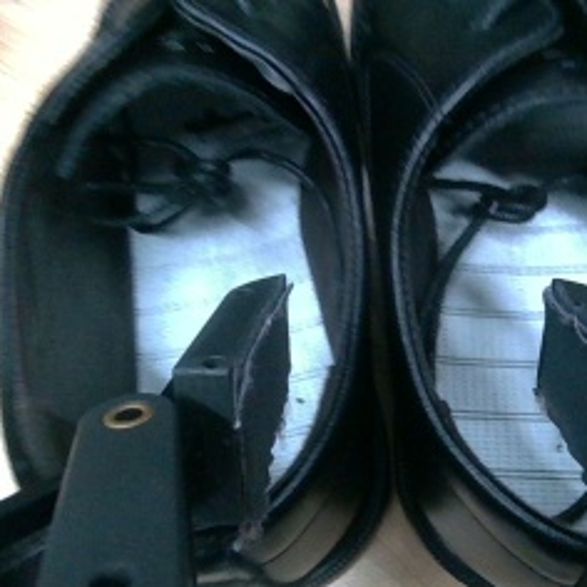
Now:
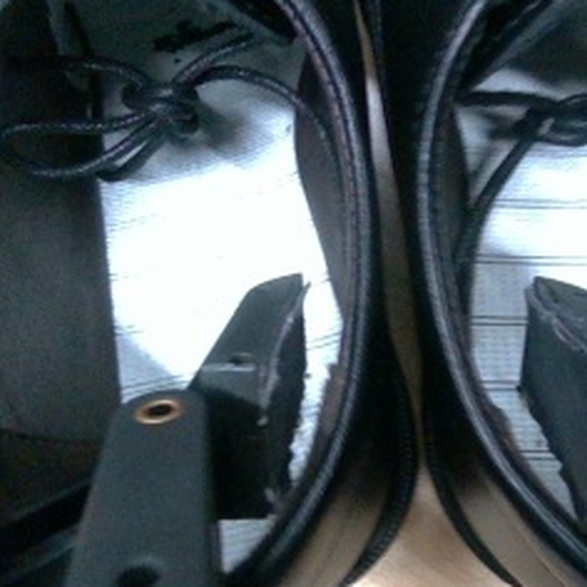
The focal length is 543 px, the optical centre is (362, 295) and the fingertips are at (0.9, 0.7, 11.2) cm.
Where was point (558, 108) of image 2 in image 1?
[504, 194]
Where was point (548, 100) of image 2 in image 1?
[497, 189]
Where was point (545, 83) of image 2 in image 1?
[495, 175]
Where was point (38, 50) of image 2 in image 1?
[106, 131]
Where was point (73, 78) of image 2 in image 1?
[116, 151]
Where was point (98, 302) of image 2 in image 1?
[126, 331]
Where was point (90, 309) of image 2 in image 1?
[120, 336]
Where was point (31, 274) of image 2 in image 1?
[83, 302]
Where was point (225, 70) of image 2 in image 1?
[252, 152]
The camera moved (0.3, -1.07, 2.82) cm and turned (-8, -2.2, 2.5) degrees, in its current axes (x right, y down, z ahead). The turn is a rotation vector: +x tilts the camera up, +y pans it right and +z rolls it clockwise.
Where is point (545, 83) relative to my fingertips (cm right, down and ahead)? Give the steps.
In image 1: (495, 175)
Lens distortion: small, but the parallax is too slight for a reliable depth
Estimated depth ≈ 16.4 cm
Right of the camera = (x − centre x) × depth ÷ focal length = (545 − 362) × 16.4 ÷ 543 = 5.5 cm
Down from the camera = (y − centre y) × depth ÷ focal length = (83 − 295) × 16.4 ÷ 543 = -6.4 cm
From the fingertips = (right, down, depth) − fingertips = (5.5, -6.4, 16.4) − (0.9, 0.7, 11.2) = (4.6, -7.1, 5.2) cm
Between the fingers? no
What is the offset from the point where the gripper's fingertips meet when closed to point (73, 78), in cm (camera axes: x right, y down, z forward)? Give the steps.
In image 1: (116, 151)
Lens distortion: small
With the camera's turn undone = (116, 151) rotated by (8, 2.2, -2.5) degrees = (122, 80)
Disparity in x = 122 − 73 = 49 px
Pixels from centre = 122 − 362 = -240 px
Depth = (focal length × move right − pixels from centre × move ahead) ÷ disparity = (543 × 0.3 − (-240) × 2.82) ÷ 49 = (162.9 − (-676.8)) ÷ 49 = 839.7 ÷ 49 = 17.1 cm
Right of the camera = (x − centre x) × depth ÷ focal length = (73 − 362) × 17.1 ÷ 543 = -9.1 cm
Down from the camera = (y − centre y) × depth ÷ focal length = (78 − 295) × 17.1 ÷ 543 = -6.8 cm
From the fingertips = (right, down, depth) − fingertips = (-9.1, -6.8, 17.1) − (0.9, 0.7, 11.2) = (-10.0, -7.5, 5.9) cm
Between the fingers? no
